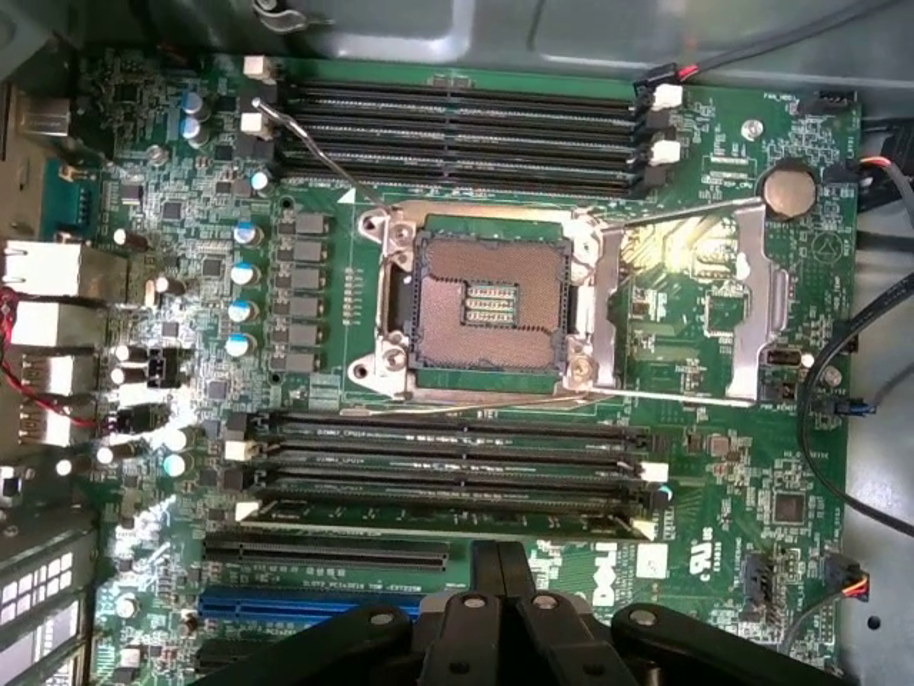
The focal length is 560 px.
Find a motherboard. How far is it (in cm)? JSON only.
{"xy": [714, 543], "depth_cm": 21.6}
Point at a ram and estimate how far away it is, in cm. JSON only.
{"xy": [442, 515], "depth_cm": 20.1}
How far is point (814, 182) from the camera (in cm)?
21.4
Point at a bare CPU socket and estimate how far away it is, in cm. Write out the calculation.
Position in the image: (486, 309)
Edge pixels: (417, 300), (566, 307)
Span in pixels = sqrt((566 - 417)^2 + (307 - 300)^2) = 149 px
Physical span ≈ 5.6 cm
Distance from the camera = focal length * physical span / span in pixels = 560 * 5.6 / 149 = 21.0 cm
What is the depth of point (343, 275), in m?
0.21
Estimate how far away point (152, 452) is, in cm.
21.2
